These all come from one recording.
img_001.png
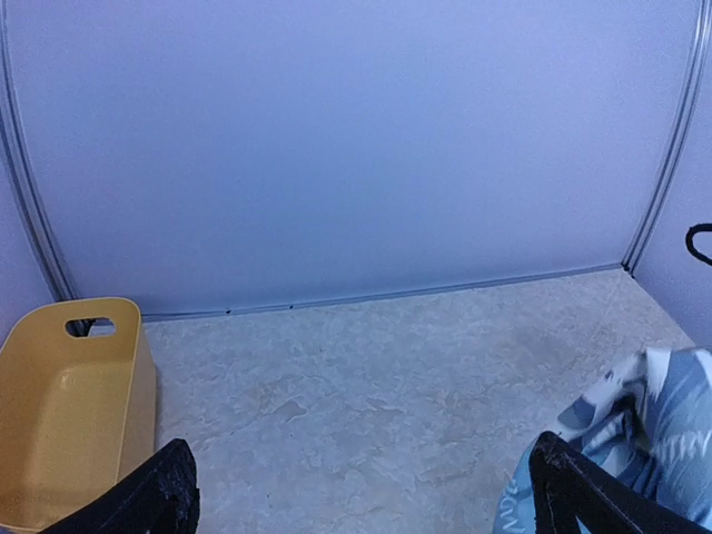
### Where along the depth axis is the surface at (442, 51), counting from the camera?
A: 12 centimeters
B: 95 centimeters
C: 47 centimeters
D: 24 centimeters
C: 47 centimeters

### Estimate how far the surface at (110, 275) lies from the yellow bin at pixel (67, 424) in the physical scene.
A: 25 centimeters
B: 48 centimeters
A: 25 centimeters

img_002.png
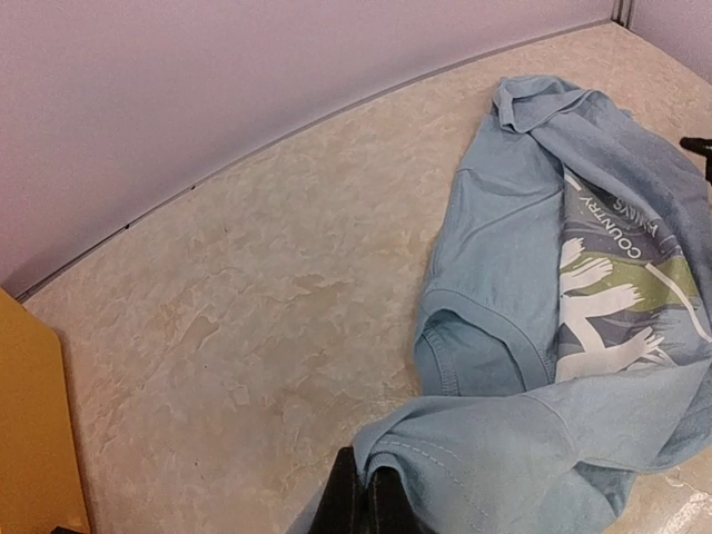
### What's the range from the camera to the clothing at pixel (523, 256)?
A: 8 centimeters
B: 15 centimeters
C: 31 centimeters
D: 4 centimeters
C: 31 centimeters

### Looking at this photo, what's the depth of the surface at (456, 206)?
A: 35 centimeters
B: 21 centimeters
A: 35 centimeters

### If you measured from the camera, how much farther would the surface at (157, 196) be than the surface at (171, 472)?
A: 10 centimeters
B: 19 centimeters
B: 19 centimeters

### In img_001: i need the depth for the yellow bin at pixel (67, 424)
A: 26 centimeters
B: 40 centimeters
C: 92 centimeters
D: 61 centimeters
B: 40 centimeters

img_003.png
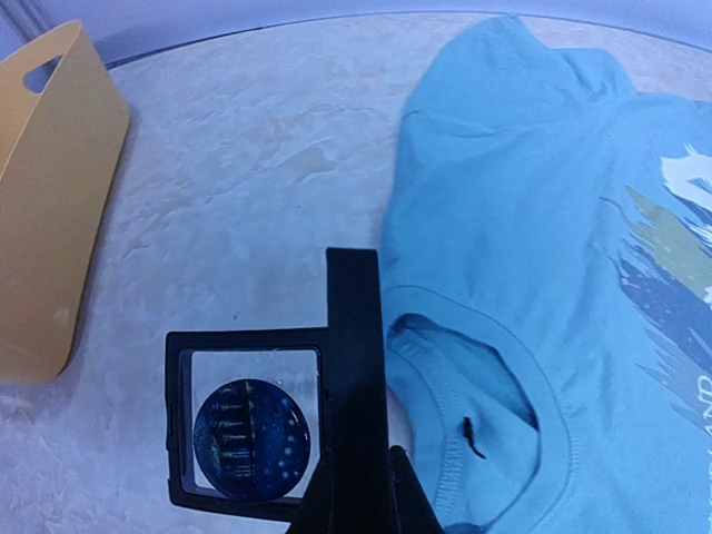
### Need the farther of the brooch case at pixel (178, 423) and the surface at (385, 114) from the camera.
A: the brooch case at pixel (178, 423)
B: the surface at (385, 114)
B: the surface at (385, 114)

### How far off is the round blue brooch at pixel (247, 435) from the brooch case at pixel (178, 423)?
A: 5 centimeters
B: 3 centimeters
B: 3 centimeters

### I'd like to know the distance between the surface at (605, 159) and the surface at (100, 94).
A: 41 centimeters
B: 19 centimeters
A: 41 centimeters

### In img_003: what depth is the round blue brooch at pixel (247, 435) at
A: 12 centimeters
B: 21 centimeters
A: 12 centimeters

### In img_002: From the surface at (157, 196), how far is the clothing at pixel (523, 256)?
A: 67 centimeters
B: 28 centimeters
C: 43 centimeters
C: 43 centimeters

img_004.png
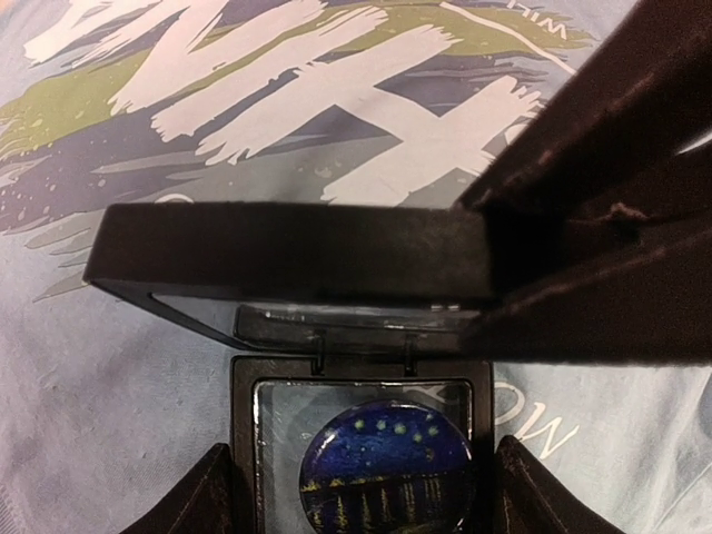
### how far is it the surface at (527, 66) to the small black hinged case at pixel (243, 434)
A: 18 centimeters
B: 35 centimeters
A: 18 centimeters

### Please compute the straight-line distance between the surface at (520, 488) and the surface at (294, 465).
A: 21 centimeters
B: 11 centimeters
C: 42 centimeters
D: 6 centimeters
D: 6 centimeters

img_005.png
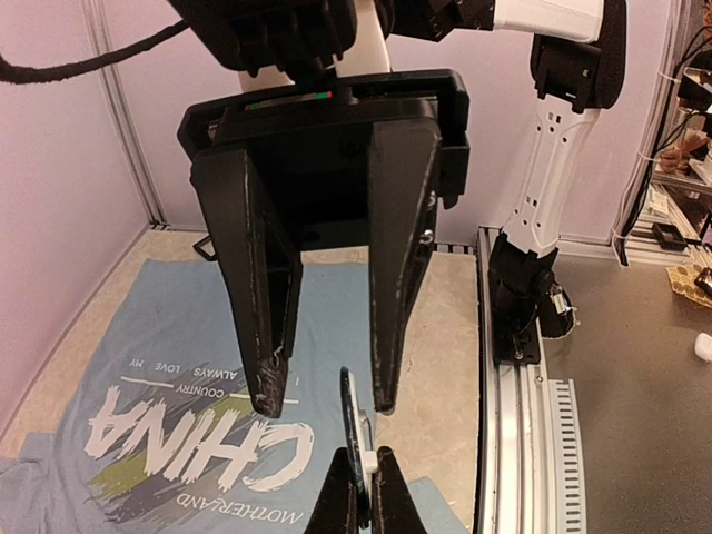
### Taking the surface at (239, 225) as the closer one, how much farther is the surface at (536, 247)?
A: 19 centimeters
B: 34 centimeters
B: 34 centimeters

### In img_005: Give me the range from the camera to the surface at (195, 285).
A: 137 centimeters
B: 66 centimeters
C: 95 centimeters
B: 66 centimeters

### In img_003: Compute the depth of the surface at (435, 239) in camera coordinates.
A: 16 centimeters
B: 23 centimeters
B: 23 centimeters

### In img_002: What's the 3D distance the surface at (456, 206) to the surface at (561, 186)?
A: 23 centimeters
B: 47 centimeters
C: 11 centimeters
C: 11 centimeters

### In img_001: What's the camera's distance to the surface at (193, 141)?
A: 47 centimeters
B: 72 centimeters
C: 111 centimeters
A: 47 centimeters

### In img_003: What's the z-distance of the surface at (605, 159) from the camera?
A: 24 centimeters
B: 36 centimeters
A: 24 centimeters

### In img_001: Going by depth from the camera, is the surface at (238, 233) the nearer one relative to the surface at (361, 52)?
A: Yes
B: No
B: No

